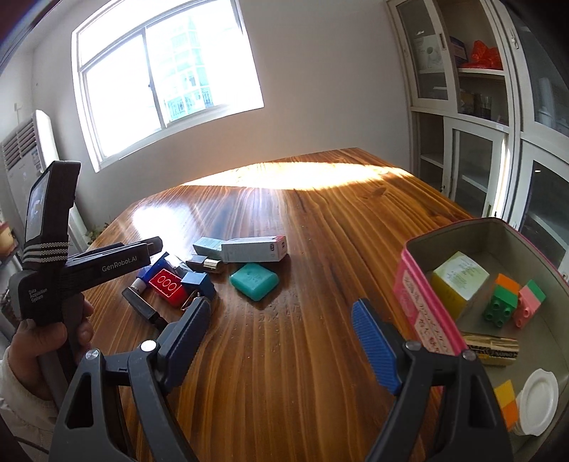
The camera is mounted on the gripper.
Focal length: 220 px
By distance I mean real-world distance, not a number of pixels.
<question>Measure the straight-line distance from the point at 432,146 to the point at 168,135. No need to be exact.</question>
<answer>distance from the point at 432,146 to the point at 168,135 is roughly 178 centimetres</answer>
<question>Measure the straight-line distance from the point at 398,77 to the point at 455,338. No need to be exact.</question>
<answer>distance from the point at 398,77 to the point at 455,338 is roughly 156 centimetres</answer>
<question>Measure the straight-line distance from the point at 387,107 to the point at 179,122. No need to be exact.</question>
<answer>distance from the point at 387,107 to the point at 179,122 is roughly 135 centimetres</answer>
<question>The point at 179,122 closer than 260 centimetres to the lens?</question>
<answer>Yes</answer>
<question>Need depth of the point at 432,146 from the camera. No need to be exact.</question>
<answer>Looking through the camera, the point at 432,146 is about 115 centimetres away.</answer>
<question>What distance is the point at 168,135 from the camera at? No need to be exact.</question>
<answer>The range from the camera to the point at 168,135 is 113 centimetres.</answer>
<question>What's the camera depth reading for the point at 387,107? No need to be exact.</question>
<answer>The estimated depth of the point at 387,107 from the camera is 108 centimetres.</answer>
